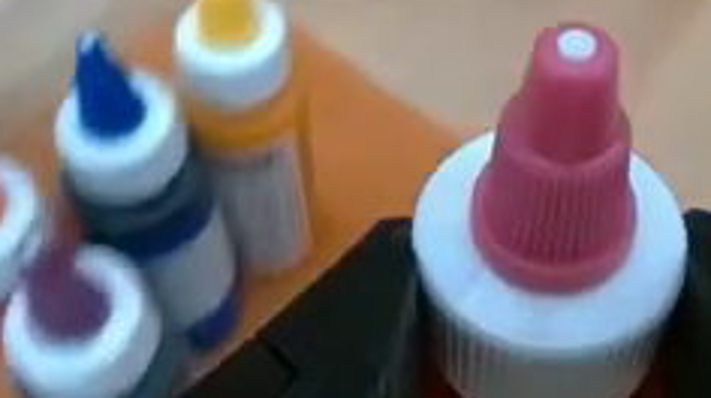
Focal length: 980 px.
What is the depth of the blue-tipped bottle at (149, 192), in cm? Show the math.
Real size ≈ 3.1 cm
Endpoints: (78, 221), (204, 170)
Size in the image = √((204 - 78)² + (221 - 170)²) = 136 px
Distance from the camera = focal length · real size / size in the image = 980 · 3.1 / 136 = 22.3 cm
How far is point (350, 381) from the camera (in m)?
0.069
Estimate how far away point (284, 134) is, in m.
0.254
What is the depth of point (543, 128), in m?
0.083
